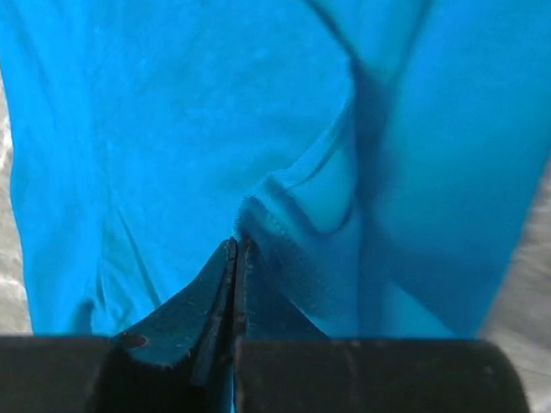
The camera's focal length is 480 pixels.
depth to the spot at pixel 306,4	13 centimetres
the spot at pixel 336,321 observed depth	16 centimetres
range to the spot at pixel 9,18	20 centimetres
